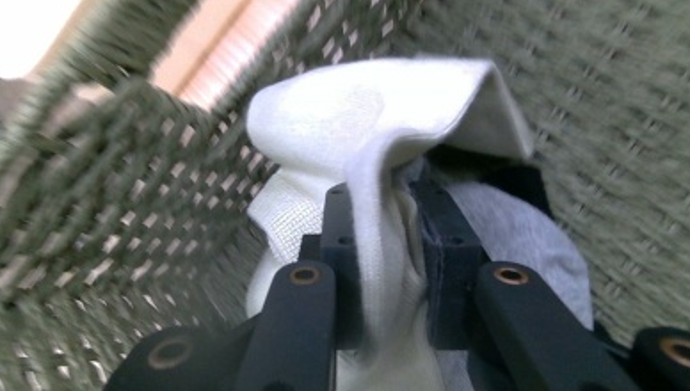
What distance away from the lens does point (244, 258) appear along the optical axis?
194 millimetres

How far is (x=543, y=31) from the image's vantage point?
6.24 inches

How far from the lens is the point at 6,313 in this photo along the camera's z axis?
117 mm

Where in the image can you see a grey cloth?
(527,235)

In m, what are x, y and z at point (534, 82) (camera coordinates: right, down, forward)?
(0.078, -0.047, 0.157)

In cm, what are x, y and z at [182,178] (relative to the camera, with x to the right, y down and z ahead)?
(-6.0, -0.6, 14.3)

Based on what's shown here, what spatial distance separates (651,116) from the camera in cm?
14.0

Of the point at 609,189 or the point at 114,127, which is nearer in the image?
the point at 114,127

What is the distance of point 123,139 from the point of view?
0.115m

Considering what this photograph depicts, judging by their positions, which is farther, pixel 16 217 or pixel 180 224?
pixel 180 224

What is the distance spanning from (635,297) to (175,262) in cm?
18.4

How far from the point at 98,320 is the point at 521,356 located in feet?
0.471

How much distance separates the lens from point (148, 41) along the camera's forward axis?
100 mm

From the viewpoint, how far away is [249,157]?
16.4 centimetres

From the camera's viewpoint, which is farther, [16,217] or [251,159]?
[251,159]

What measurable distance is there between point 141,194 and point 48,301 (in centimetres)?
4.6

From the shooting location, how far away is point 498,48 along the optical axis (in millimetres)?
164

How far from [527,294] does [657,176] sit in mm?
110
